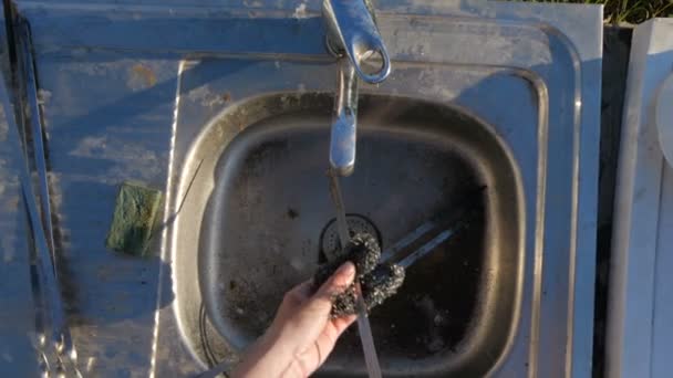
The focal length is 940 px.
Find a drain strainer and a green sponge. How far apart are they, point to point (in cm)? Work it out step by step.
Drain strainer: pixel (353, 229), depth ≈ 133.1 cm
Green sponge: pixel (133, 219), depth ≈ 115.7 cm
Difference in the image plane ≈ 27.4 cm
Depth difference = 133.1 − 115.7 = 17.4 cm
Distance = √(difference in the image plane² + depth difference²) = √(27.4² + 17.4²) = 32.5 cm
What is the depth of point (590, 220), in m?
1.174
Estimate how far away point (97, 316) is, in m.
1.173
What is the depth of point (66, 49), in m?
1.161
